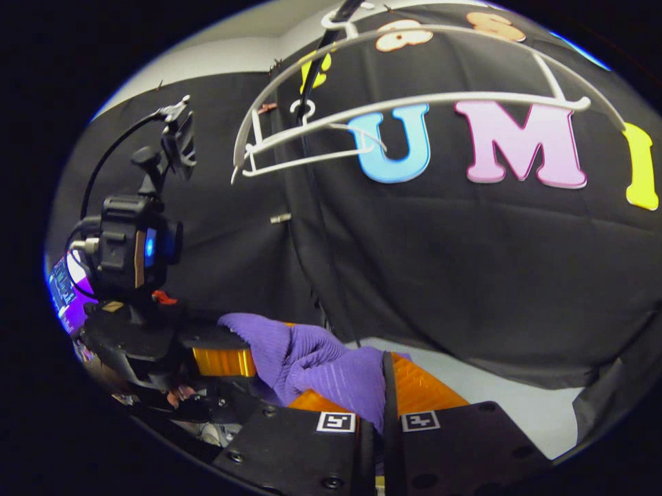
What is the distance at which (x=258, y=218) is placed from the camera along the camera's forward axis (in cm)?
106.9

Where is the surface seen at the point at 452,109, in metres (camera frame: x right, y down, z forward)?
(0.313, -0.458, 0.438)

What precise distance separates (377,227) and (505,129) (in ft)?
1.963

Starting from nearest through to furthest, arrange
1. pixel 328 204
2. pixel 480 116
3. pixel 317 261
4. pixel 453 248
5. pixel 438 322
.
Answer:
pixel 480 116 < pixel 453 248 < pixel 438 322 < pixel 328 204 < pixel 317 261

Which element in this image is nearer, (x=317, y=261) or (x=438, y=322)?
(x=438, y=322)

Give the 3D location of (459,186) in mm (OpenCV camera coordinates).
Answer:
(363, -210, 537)

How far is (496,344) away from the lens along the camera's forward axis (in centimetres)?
60.0

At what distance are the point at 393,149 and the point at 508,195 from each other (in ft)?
1.308

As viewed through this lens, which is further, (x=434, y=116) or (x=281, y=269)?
(x=281, y=269)

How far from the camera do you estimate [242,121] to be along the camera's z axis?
92.3cm

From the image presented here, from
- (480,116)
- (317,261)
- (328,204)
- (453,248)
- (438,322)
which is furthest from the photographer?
(317,261)

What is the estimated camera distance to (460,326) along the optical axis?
27.72 inches

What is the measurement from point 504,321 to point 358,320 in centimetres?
74.5

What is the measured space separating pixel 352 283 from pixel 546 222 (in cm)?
88.0

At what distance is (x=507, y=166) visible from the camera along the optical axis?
0.402m

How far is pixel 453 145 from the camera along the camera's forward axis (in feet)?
1.624

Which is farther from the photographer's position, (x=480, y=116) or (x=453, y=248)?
(x=453, y=248)

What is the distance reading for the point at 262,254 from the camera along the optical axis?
43.51 inches

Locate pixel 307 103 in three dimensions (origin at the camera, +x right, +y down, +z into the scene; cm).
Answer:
(-7.7, -37.8, 40.8)

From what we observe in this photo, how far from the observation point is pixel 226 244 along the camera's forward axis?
103.2 cm

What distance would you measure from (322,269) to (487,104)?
1054mm

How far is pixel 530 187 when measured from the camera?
1.231ft

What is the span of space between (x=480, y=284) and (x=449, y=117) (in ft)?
2.006
